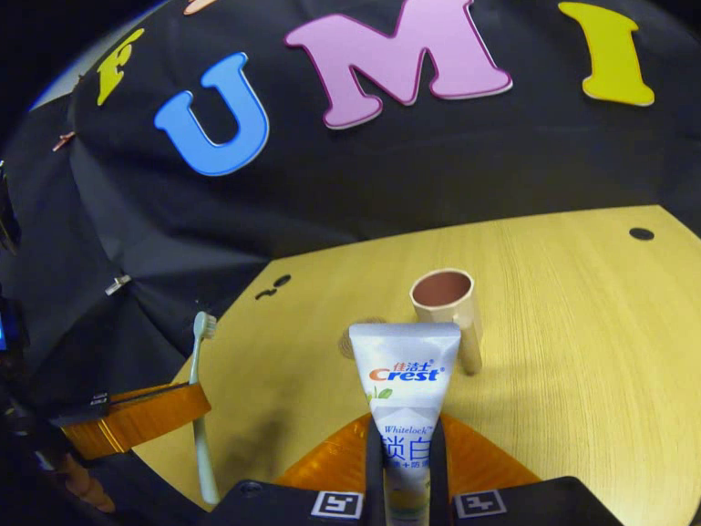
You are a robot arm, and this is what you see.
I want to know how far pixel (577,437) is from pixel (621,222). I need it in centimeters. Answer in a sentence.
The distance is about 51.9 cm.
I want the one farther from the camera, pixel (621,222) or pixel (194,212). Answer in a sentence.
Pixel (194,212) is deeper.
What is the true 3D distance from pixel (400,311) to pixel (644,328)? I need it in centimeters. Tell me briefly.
Close to 38.5 cm.
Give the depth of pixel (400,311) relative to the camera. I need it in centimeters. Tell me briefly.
Close to 48.1 cm.
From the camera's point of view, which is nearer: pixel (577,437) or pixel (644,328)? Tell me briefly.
Pixel (577,437), I think.
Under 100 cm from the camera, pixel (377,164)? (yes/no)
yes
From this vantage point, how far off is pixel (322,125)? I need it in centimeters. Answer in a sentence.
It's roughly 54.3 cm from the lens.
